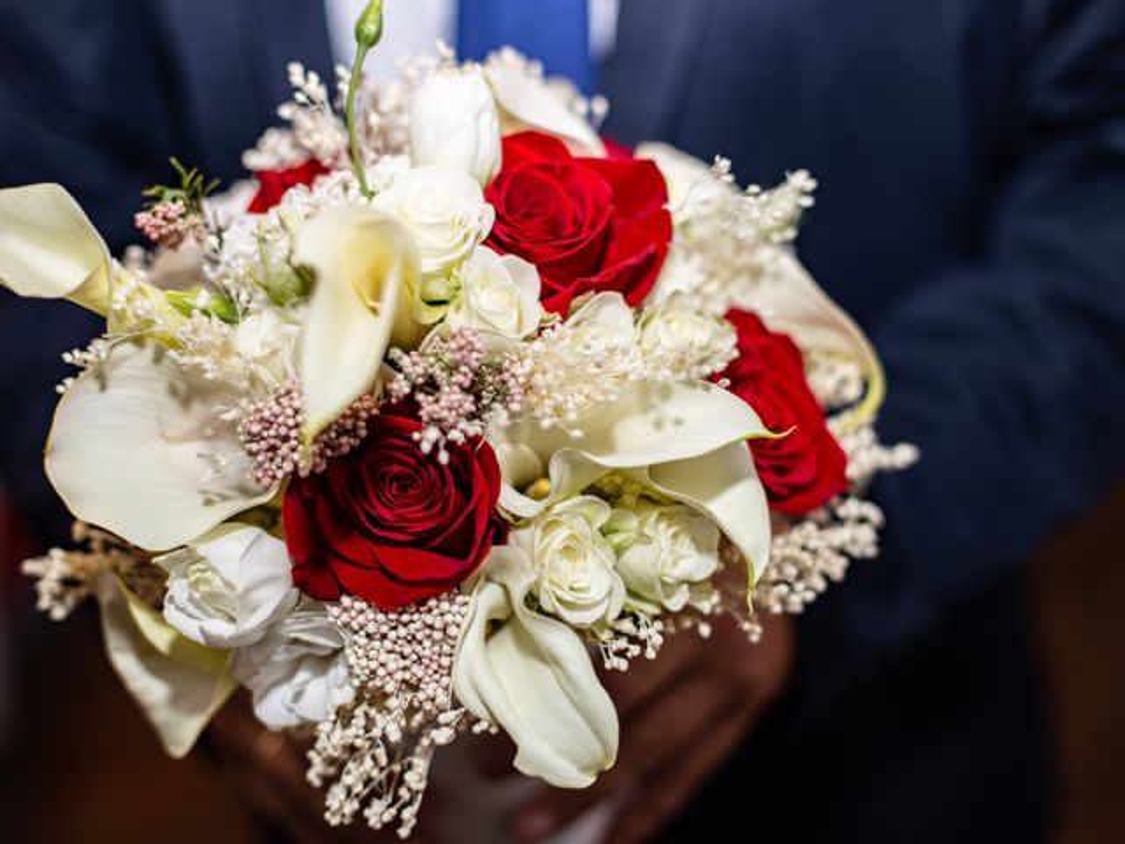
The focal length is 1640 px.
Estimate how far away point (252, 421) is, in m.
0.502
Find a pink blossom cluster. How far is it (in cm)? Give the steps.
Position in the image: (285, 435)
Edge pixels: (243, 445), (377, 412)
Span in pixels = sqrt((377 - 243)^2 + (445 - 412)^2) = 138 px
Real span ≈ 4.2 cm
Distance from the camera = focal length * real span / span in pixels = 1640 * 4.2 / 138 = 49.9 cm
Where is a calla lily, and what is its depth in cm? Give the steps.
Position in the image: (649, 456)
Edge pixels: (494, 442), (751, 466)
Span in pixels = sqrt((751 - 494)^2 + (466 - 442)^2) = 258 px
Real span ≈ 8.4 cm
Distance from the camera = focal length * real span / span in pixels = 1640 * 8.4 / 258 = 53.4 cm
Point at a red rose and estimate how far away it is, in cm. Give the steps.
Position in the image: (392, 519)
Edge pixels: (289, 549), (498, 487)
Span in pixels = sqrt((498 - 289)^2 + (549 - 487)^2) = 218 px
Real span ≈ 6.8 cm
Distance from the camera = focal length * real span / span in pixels = 1640 * 6.8 / 218 = 51.2 cm
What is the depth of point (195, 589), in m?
0.520
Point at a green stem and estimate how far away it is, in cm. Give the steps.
Position in the image: (352, 120)
Edge pixels: (359, 46), (366, 197)
Span in pixels = sqrt((366 - 359)^2 + (197 - 46)^2) = 151 px
Real span ≈ 4.7 cm
Distance from the camera = focal length * real span / span in pixels = 1640 * 4.7 / 151 = 51.0 cm
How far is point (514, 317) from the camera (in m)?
0.510
